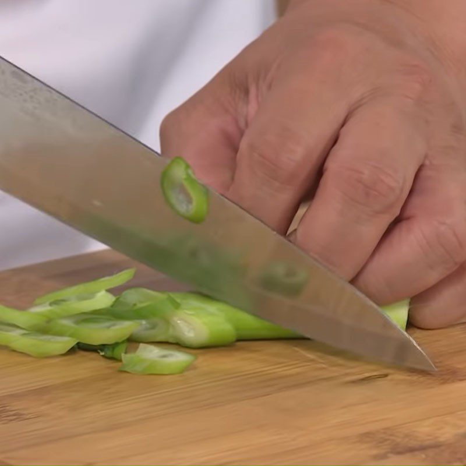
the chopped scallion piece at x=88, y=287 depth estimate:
41.1 centimeters
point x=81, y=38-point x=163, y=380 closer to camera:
Point x=163, y=380
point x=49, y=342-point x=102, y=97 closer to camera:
Point x=49, y=342
